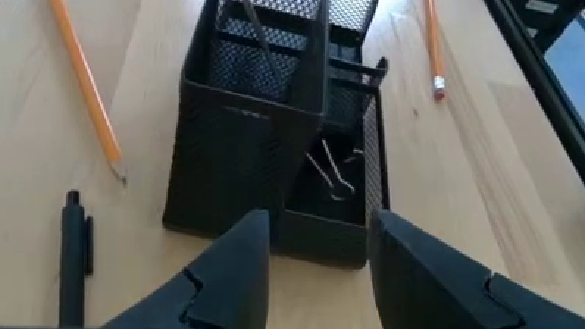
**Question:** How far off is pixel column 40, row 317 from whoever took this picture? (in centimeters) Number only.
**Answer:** 19.6

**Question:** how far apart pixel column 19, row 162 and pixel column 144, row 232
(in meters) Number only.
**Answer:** 0.076

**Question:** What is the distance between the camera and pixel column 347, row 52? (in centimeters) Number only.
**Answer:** 37.9

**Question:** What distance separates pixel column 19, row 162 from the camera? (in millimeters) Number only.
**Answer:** 237

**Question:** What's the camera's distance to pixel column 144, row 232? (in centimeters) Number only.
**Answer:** 23.4

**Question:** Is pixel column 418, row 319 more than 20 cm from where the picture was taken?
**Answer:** No

